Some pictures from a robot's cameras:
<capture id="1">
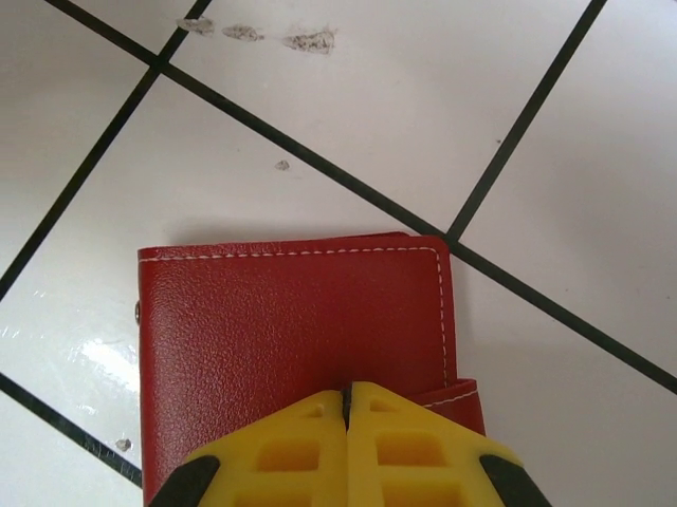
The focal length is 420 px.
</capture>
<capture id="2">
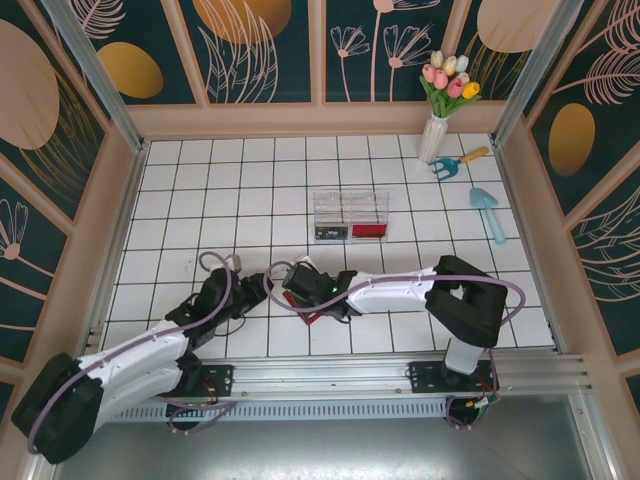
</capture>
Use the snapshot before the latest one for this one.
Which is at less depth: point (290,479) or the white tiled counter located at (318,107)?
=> Point (290,479)
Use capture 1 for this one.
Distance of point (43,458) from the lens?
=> 11.3 cm
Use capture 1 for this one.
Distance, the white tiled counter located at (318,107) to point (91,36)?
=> 7.2 cm
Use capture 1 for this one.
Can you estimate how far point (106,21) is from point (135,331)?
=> 9.3 cm
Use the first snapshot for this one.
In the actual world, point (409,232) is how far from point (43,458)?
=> 11.8 cm
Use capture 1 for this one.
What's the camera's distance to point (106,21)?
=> 12.4 cm
